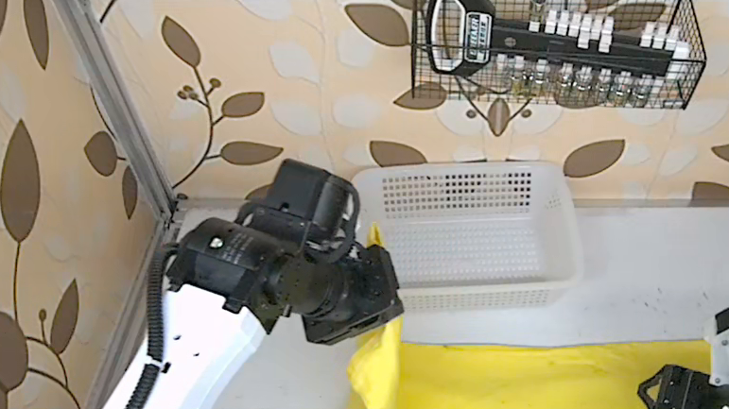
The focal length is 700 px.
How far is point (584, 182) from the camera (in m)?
1.214
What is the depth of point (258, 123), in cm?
112.9
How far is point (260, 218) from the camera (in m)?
0.554
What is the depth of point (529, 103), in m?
1.117
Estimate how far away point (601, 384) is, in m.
0.989
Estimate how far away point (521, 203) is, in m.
1.188
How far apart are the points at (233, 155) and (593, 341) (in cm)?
67.6
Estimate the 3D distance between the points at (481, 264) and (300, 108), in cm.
38.6
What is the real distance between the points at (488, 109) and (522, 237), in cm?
22.4
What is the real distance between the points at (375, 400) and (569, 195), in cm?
53.1
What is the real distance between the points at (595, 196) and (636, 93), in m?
0.351
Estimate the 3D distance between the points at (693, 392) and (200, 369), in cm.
52.5
